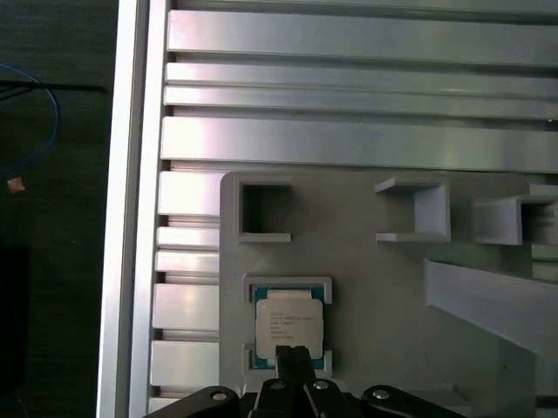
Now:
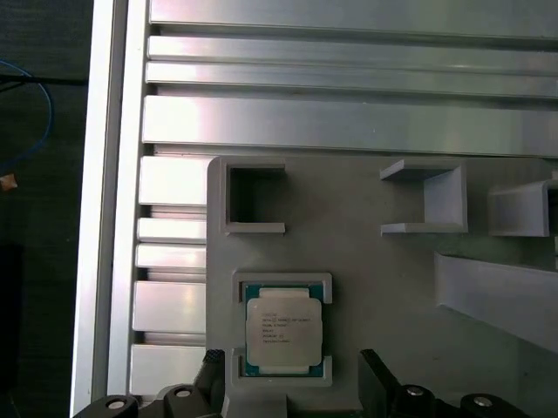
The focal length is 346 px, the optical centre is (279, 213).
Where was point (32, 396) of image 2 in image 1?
[39, 394]
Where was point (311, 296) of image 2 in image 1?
[313, 297]
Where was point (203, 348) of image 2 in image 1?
[216, 344]
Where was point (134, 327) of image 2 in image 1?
[154, 326]
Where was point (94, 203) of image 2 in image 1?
[118, 213]
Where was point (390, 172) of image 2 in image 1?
[383, 187]
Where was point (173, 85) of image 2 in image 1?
[189, 107]
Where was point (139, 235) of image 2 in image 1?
[159, 242]
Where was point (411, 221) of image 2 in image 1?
[402, 231]
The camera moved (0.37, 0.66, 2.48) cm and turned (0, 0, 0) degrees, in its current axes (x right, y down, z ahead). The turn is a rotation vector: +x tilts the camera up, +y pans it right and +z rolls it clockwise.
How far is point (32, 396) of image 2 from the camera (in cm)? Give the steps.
In image 1: (39, 394)
Lens distortion: small
With the camera's turn undone = (39, 394) rotated by (0, 0, 0) degrees = (39, 394)
Shift in x = 39 - 32 = 7 px, too small to triangulate
Estimated depth ≈ 104.6 cm
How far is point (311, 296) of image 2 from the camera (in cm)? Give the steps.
In image 1: (313, 297)
Lens distortion: small
With the camera's turn undone = (313, 297) rotated by (0, 0, 0) degrees = (313, 297)
Shift in x = 313 - 311 = 2 px, too small to triangulate
Estimated depth ≈ 20.0 cm
